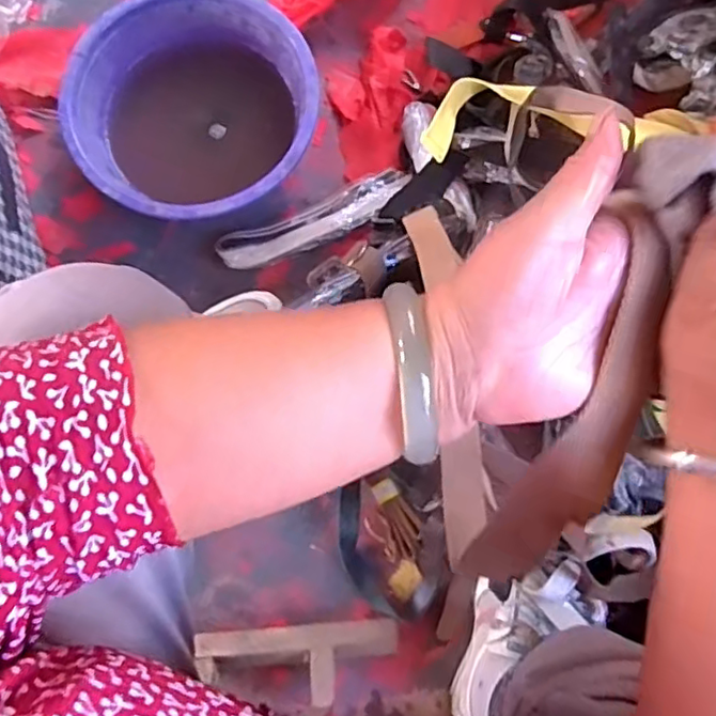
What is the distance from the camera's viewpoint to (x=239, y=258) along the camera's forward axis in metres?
0.776

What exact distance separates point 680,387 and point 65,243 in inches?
31.39

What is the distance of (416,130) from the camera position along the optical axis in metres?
0.769

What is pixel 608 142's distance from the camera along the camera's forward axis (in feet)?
0.817

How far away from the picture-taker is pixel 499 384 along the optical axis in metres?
0.269

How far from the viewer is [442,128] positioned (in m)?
0.740

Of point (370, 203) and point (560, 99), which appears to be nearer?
point (560, 99)

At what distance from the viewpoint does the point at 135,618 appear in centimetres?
40.1

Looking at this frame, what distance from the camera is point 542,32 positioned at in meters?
0.795

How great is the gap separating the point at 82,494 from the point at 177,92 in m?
0.670

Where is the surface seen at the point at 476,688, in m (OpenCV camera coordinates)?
(0.115, 0.318, 0.698)

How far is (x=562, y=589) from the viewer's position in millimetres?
650

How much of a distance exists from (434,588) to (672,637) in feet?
1.605

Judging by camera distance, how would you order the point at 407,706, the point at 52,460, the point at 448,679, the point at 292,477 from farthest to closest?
1. the point at 448,679
2. the point at 407,706
3. the point at 292,477
4. the point at 52,460

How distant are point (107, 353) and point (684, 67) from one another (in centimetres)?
82.9

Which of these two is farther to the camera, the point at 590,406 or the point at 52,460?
the point at 590,406

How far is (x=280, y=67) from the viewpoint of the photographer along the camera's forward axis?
2.592 ft

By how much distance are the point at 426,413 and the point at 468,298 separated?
1.88 inches

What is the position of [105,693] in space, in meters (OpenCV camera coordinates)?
(-0.094, 0.122, 0.263)

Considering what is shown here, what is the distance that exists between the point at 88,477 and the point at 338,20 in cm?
81.7

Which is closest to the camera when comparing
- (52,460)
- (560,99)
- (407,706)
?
(52,460)

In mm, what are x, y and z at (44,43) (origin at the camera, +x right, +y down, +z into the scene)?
(-414, -417, 816)

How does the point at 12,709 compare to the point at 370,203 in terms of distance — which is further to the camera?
the point at 370,203
